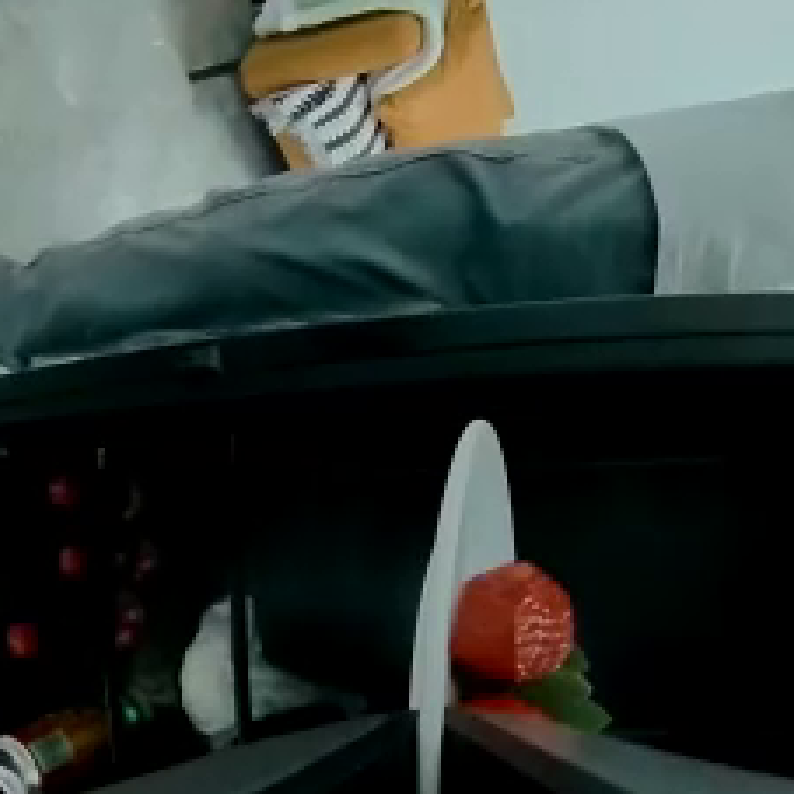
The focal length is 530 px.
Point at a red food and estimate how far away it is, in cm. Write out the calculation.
Pixel: (512, 613)
Edges: (512, 564), (512, 683)
Span in the image = 683 - 564 = 119 px
Real span ≈ 2.9 cm
Distance = focal length × real span / span in the image = 530 × 2.9 / 119 = 12.9 cm
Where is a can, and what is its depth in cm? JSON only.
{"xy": [29, 757], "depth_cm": 32.5}
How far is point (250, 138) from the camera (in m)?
1.162
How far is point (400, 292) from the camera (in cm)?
39.8
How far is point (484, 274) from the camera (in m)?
0.388
